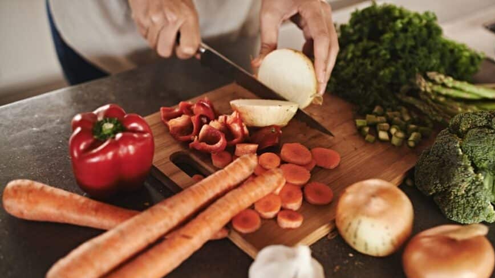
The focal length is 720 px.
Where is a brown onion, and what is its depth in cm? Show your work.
Location: (449, 260)
Opposite edges: (404, 268), (493, 252)
Apparent size = √((493 - 404)² + (268 - 252)²) = 90 px
Actual size ≈ 7.9 cm
Distance = focal length × actual size / apparent size = 720 × 7.9 / 90 = 63.2 cm
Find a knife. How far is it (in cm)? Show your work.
Location: (250, 82)
Opposite edges: (198, 48), (333, 136)
Apparent size = √((333 - 198)² + (136 - 48)²) = 161 px
Actual size ≈ 18.3 cm
Distance = focal length × actual size / apparent size = 720 × 18.3 / 161 = 81.8 cm
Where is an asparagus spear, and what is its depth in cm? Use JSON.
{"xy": [469, 87], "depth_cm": 86.6}
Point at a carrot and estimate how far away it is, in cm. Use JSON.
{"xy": [138, 233], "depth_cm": 62.5}
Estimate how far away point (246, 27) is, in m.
0.975
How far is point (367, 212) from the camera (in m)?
0.638
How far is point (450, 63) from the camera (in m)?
0.918
